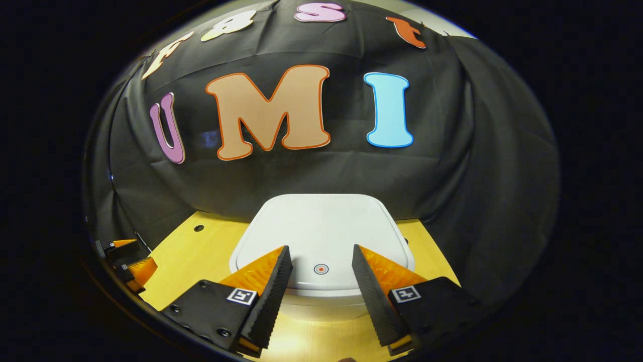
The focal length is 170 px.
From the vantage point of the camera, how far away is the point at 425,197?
52.2 centimetres

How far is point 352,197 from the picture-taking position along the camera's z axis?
267mm

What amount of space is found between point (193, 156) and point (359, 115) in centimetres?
55.0

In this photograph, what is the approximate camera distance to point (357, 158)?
18.46 inches

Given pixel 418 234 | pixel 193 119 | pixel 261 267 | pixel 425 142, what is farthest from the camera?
pixel 418 234

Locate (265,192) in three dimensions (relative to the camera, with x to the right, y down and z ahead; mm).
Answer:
(-186, 23, 515)

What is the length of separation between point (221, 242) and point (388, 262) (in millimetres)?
585

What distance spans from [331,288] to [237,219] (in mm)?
599

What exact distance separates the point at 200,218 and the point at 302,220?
0.671 m

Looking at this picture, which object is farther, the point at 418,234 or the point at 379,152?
the point at 418,234

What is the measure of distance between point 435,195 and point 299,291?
2.036 ft

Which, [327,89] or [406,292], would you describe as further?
[327,89]

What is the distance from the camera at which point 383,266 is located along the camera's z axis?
0.106 meters

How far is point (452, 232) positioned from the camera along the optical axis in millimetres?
573

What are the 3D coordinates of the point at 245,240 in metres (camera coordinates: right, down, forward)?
(-0.096, 0.077, 0.177)

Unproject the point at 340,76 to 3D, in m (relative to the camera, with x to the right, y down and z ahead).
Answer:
(0.055, -0.352, 0.352)

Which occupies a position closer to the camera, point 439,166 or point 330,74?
point 330,74

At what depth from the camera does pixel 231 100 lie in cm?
32.4

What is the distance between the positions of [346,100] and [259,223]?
0.413 m

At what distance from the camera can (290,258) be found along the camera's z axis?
0.143m

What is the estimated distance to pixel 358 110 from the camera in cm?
40.9

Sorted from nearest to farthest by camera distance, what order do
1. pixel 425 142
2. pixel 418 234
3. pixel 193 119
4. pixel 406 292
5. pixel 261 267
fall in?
pixel 406 292
pixel 261 267
pixel 193 119
pixel 425 142
pixel 418 234

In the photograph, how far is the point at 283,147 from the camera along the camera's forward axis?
435 mm
